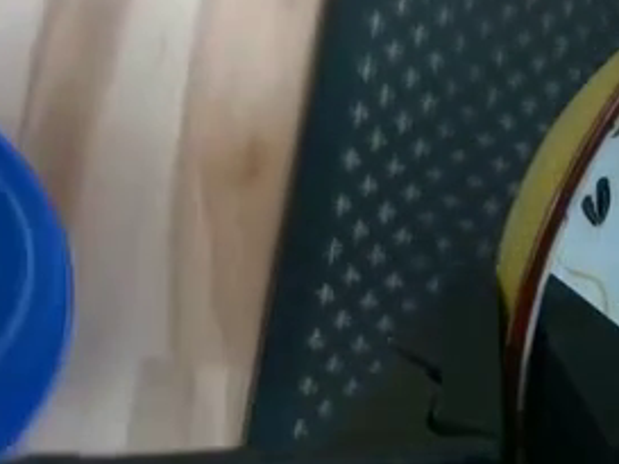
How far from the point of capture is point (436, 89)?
0.255 meters

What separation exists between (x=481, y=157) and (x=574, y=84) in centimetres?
4.8

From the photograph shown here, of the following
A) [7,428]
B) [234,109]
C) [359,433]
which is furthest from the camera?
[234,109]

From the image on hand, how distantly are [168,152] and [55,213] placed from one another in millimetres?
38

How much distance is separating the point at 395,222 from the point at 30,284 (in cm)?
11.6

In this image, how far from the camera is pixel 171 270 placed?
9.91 inches

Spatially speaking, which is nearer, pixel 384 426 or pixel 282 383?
pixel 384 426

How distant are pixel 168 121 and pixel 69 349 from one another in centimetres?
7.8

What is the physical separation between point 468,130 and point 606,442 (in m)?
0.209

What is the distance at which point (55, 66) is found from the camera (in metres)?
0.235

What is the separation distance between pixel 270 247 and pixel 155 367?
0.053 meters

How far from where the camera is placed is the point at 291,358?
0.260m

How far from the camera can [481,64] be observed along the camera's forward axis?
25.6 cm

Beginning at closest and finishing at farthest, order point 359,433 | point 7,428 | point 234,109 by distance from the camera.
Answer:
point 359,433
point 7,428
point 234,109

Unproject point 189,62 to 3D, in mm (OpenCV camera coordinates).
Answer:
(-37, -54, 241)

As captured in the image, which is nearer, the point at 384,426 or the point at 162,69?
the point at 384,426

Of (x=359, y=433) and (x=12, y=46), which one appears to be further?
(x=12, y=46)

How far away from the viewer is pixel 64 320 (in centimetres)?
22.7

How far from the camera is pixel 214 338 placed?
0.847 feet

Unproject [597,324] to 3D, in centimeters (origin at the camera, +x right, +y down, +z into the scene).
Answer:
(3.3, 1.1, 8.1)

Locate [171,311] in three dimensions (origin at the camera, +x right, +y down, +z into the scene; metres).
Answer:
(-0.043, 0.025, 0.254)

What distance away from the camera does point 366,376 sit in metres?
0.268

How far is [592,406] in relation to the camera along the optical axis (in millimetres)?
65
